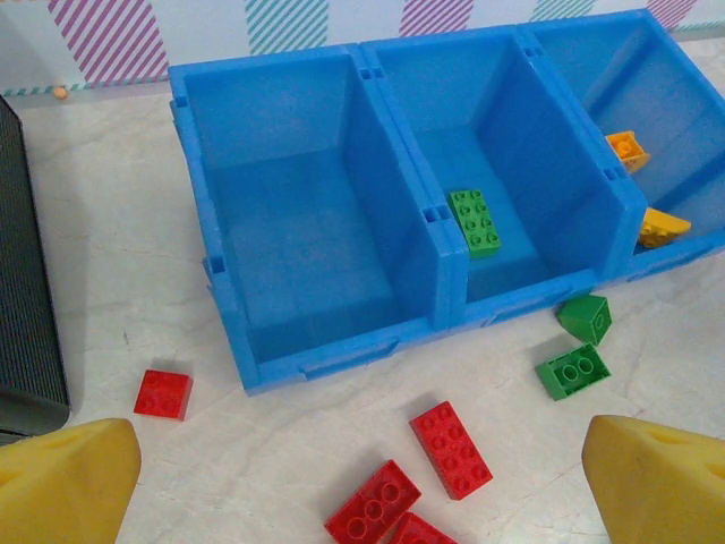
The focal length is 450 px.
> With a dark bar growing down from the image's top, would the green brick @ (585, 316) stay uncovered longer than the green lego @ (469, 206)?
yes
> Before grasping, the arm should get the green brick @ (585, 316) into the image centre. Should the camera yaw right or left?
right
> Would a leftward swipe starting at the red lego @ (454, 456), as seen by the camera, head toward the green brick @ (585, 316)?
no
